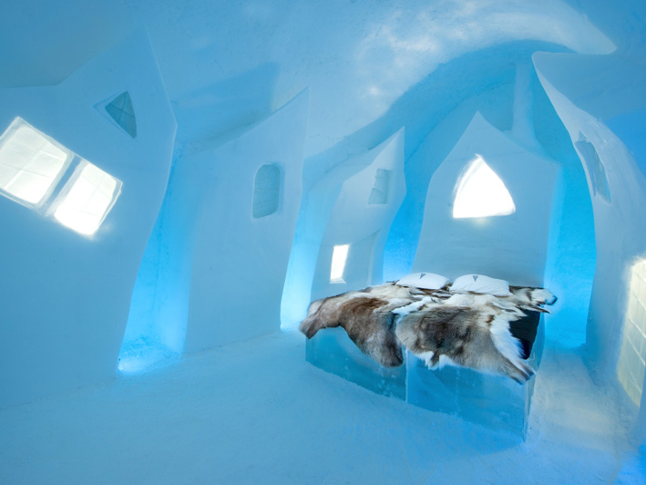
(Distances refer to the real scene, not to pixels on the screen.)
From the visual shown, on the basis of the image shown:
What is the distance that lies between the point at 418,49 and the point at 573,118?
2.69 metres

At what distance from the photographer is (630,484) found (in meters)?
2.39

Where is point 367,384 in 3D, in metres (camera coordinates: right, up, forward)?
(0.43, -1.38, 3.71)

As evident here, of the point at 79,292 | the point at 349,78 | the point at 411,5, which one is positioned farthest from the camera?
the point at 349,78

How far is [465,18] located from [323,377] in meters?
4.81

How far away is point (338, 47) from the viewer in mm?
4993

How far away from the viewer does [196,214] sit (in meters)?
4.66

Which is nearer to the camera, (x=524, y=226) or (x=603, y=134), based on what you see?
(x=603, y=134)

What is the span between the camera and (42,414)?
123 inches

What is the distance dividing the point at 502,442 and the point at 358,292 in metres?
2.42

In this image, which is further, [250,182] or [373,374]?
[250,182]

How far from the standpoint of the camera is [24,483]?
2.31m

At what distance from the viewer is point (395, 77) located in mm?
5956

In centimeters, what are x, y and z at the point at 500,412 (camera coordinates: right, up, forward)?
(134, -128, 290)

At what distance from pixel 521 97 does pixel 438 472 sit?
6.12m

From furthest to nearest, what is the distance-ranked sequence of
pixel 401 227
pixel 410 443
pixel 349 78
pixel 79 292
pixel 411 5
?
1. pixel 401 227
2. pixel 349 78
3. pixel 411 5
4. pixel 79 292
5. pixel 410 443

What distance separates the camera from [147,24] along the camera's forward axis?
3.59m

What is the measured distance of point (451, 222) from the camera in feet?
21.7

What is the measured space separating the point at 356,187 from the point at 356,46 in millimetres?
2373

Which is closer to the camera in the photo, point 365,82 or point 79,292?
point 79,292

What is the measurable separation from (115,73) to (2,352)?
2.56 m

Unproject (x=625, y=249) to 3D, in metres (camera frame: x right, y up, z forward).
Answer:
(2.84, -0.06, 3.63)

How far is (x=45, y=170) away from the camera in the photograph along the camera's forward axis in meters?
3.34
